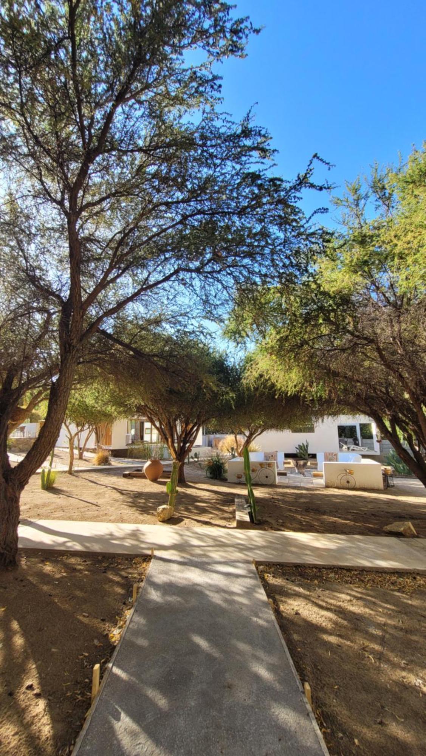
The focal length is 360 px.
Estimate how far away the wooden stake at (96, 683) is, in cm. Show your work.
Edge pixels: (94, 664), (92, 703)
True size: about 25.8 cm
Apparent size = sqrt((94 - 92)^2 + (703 - 664)^2) = 39 px
Depth = focal length * true size / apparent size = 360 * 25.8 / 39 = 238.2 cm
